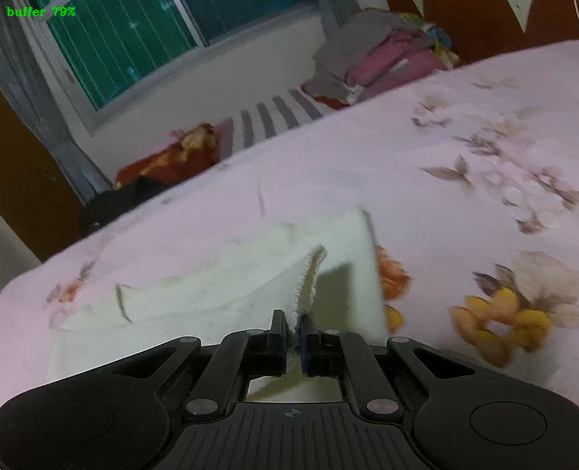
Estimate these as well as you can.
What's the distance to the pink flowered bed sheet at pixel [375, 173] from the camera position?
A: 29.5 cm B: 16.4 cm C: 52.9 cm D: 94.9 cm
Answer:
A
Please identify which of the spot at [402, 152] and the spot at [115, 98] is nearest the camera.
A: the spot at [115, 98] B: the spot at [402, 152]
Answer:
B
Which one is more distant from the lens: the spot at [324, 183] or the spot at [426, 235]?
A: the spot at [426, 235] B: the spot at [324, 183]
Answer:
B
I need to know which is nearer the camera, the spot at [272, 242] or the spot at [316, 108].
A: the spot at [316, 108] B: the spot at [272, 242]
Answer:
B
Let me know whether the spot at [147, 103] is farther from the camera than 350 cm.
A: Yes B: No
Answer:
B
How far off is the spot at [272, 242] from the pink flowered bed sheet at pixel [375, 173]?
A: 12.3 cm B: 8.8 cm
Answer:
A
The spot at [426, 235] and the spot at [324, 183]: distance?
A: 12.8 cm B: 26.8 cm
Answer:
A
